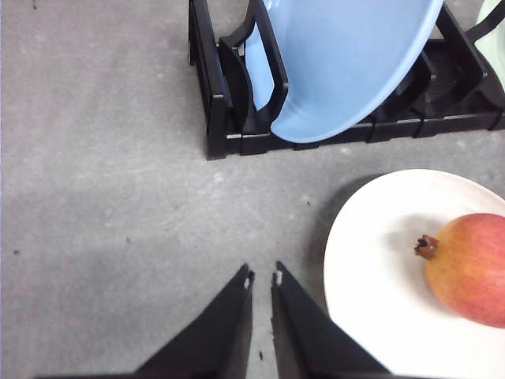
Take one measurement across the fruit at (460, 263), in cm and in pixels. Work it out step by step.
Actual span: about 6.7 cm
Edge pixels: (460, 217), (460, 313)
Apparent span = 313 - 217 = 96 px
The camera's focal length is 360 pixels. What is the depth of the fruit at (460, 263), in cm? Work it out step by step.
Depth = focal length * actual span / apparent span = 360 * 6.7 / 96 = 25.1 cm
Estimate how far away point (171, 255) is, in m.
0.269
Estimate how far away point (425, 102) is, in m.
0.350
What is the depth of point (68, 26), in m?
0.351
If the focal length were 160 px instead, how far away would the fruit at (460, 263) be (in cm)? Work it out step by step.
Depth = focal length * actual span / apparent span = 160 * 6.7 / 96 = 11.2 cm
